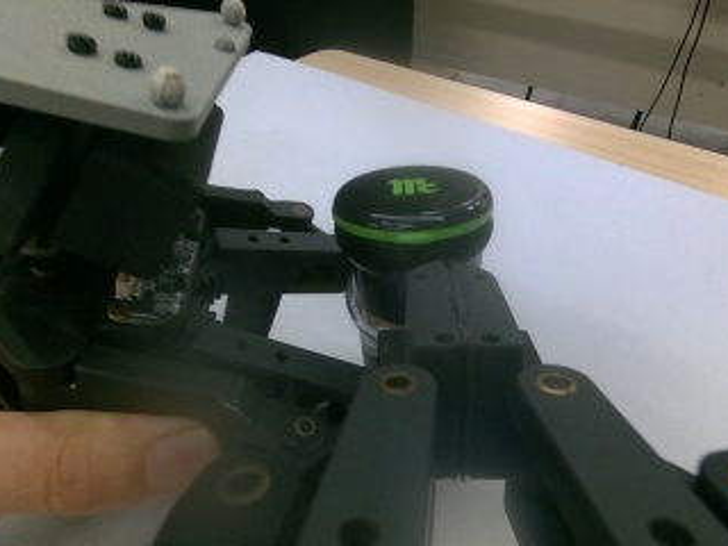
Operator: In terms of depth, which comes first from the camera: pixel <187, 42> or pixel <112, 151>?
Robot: pixel <112, 151>
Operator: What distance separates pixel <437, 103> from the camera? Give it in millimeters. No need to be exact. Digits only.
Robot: 467
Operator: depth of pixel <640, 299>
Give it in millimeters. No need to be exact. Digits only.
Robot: 239
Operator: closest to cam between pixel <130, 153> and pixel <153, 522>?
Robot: pixel <130, 153>
